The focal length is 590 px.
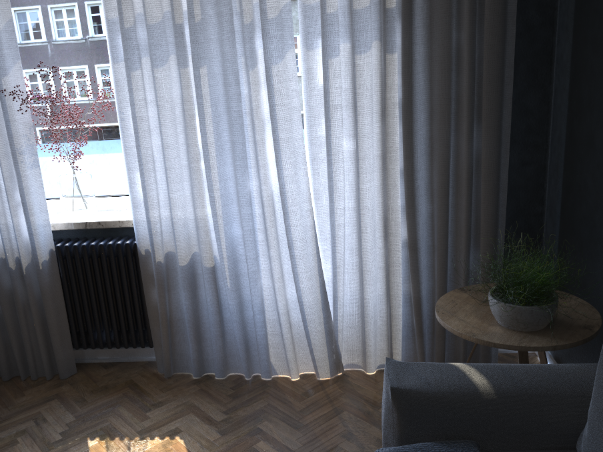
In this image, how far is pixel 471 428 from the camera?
5.88ft

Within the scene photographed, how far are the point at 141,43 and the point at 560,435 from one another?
2305 millimetres

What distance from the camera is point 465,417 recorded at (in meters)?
1.79

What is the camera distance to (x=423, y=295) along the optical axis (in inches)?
115

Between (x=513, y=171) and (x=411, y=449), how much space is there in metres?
1.69

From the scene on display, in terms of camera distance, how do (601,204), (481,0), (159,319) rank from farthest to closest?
(159,319) > (481,0) > (601,204)

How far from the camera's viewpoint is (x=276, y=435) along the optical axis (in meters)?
2.59

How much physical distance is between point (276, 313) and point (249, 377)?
0.39 m

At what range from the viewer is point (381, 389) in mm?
2901

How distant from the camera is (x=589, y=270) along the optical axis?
2.48m

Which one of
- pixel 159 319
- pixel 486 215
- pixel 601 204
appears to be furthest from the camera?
pixel 159 319

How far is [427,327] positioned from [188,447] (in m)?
1.31

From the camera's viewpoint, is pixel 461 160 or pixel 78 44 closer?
pixel 461 160

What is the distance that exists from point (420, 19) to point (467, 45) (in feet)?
0.76

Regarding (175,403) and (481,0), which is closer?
(481,0)

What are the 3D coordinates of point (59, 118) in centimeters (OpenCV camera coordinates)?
(-125, -56, 306)

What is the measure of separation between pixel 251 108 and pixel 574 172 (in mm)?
1460

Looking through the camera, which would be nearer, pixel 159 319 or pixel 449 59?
pixel 449 59

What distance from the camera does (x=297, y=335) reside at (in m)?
3.04

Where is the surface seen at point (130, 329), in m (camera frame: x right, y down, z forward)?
(-0.91, 0.55, 3.13)

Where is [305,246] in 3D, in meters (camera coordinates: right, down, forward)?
(0.02, 0.10, 2.86)

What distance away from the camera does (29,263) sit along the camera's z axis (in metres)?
3.01

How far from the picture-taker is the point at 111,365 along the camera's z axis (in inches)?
130
